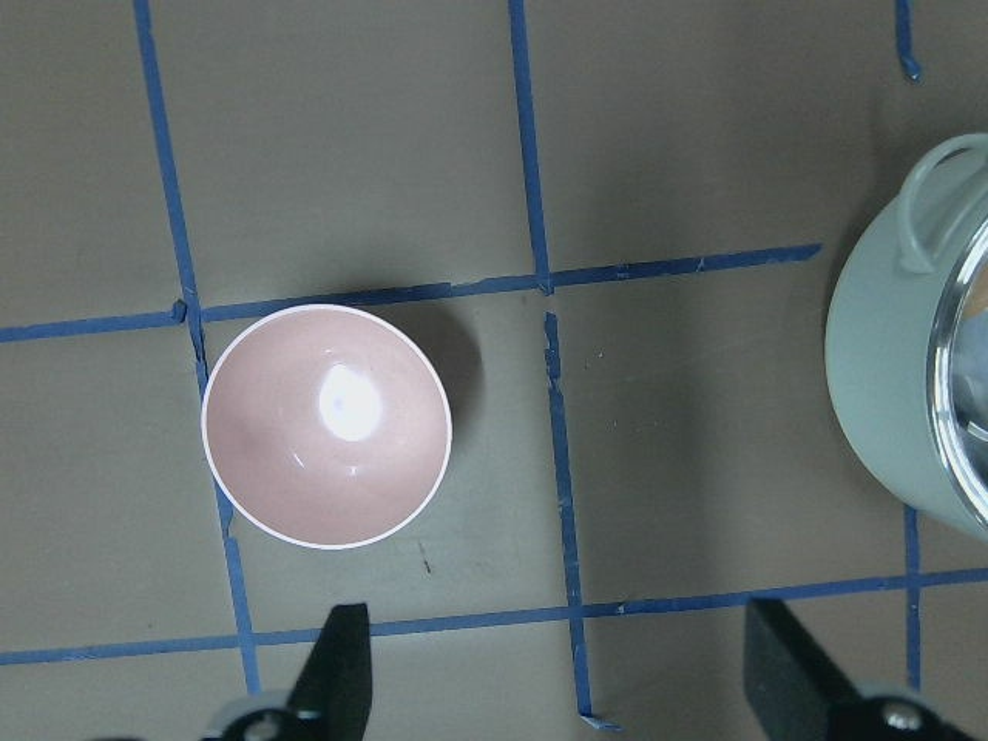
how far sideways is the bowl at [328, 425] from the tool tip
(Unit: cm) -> left 12.9 cm
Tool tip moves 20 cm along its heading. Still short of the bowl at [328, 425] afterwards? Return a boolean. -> true
